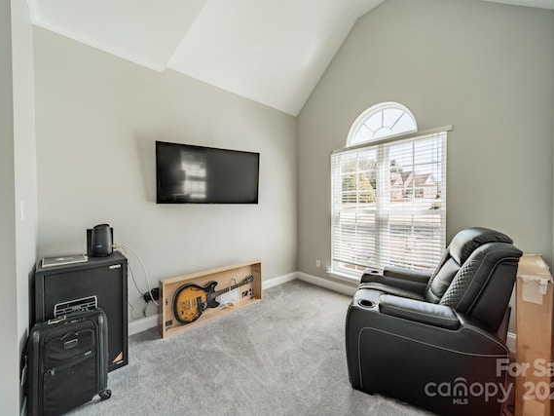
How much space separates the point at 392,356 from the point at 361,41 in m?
3.54

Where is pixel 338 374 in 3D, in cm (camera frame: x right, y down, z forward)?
(47, 127, 176)

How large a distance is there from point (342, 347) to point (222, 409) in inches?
43.8

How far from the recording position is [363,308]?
1547 mm

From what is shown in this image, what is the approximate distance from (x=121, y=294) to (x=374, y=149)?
10.1 ft

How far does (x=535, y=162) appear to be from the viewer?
1887 mm

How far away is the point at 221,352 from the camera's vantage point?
2073 mm

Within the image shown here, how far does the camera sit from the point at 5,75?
1274mm

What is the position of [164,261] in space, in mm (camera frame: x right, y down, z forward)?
(-1217, 580, 2579)

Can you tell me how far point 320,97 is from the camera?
11.7 feet

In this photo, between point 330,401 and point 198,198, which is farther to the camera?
point 198,198

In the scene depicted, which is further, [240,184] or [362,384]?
[240,184]

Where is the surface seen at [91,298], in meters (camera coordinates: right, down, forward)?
(-1.38, 0.68, 1.80)

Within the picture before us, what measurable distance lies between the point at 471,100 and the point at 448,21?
0.89m

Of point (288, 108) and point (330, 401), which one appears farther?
point (288, 108)

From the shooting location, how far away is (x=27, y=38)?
5.63 ft

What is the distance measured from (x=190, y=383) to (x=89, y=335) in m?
0.76

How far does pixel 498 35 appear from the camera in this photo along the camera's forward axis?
6.64ft

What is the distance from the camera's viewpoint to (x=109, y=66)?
2241mm

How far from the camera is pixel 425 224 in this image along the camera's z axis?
99.7 inches

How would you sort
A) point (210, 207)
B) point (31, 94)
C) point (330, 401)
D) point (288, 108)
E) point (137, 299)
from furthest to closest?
point (288, 108) > point (210, 207) > point (137, 299) > point (31, 94) > point (330, 401)

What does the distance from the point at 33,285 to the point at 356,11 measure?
169 inches

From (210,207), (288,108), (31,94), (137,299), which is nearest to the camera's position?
(31,94)
